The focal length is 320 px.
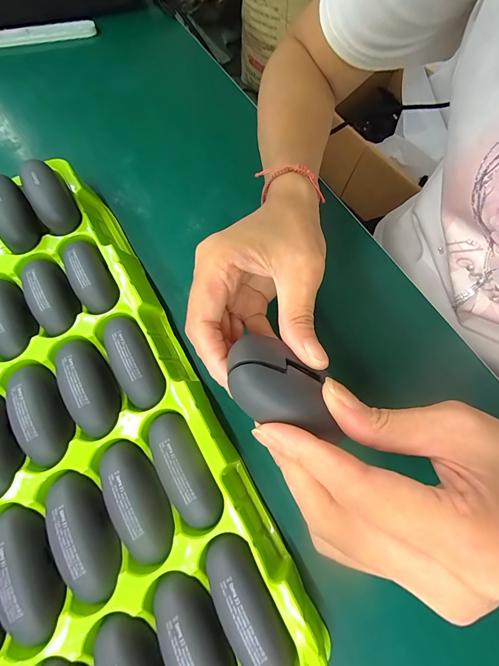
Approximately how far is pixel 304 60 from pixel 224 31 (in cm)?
118.6

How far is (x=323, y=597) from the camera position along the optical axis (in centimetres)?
18.9

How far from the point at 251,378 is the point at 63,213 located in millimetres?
205

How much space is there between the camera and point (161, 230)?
0.280m

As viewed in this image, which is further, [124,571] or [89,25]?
[89,25]

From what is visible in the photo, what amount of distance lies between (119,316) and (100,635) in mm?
170

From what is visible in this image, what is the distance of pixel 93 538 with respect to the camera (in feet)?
0.576

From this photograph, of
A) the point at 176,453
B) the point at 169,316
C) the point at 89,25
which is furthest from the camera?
the point at 89,25

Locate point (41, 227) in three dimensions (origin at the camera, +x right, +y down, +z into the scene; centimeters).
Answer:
(-15.5, -8.0, 24.5)

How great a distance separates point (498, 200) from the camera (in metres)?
0.214

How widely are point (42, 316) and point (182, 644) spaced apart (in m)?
0.201

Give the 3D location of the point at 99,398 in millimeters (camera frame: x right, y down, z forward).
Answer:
(-90, 39, 199)

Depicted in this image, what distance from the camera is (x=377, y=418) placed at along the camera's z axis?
5.48 inches

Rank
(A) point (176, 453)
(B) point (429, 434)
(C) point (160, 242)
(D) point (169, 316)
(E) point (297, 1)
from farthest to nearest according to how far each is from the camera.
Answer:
1. (E) point (297, 1)
2. (C) point (160, 242)
3. (D) point (169, 316)
4. (A) point (176, 453)
5. (B) point (429, 434)

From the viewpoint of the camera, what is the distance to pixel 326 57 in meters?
0.269

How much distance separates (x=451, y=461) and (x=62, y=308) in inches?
9.39

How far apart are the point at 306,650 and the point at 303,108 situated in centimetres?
34.9

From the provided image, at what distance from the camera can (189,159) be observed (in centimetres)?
31.2

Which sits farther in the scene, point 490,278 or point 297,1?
point 297,1

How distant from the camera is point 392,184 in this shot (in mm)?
757

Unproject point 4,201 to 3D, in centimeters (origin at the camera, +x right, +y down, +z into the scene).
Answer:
(-17.1, -9.3, 23.1)

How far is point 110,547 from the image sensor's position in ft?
0.582

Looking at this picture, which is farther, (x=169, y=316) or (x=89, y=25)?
(x=89, y=25)
